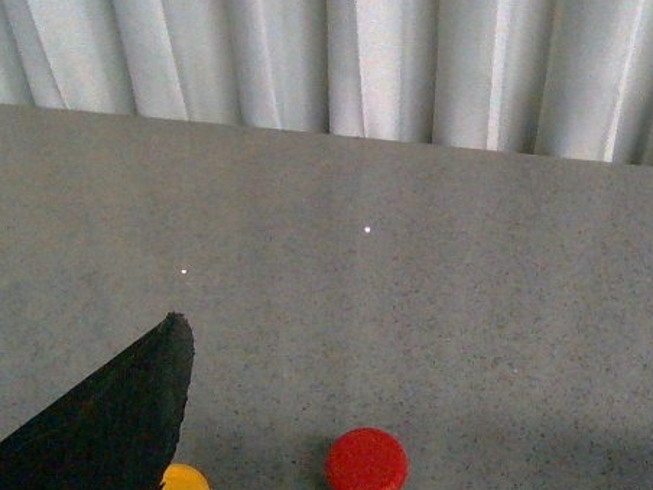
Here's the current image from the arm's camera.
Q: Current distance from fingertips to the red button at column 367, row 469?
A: 188 millimeters
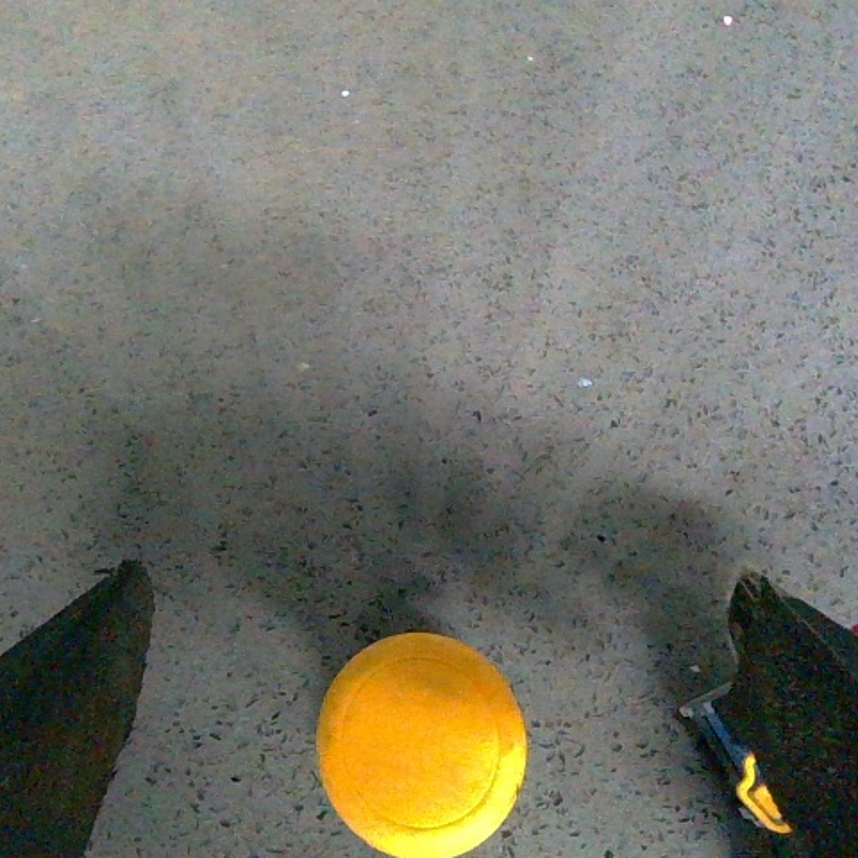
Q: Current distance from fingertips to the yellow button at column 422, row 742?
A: 40 millimeters
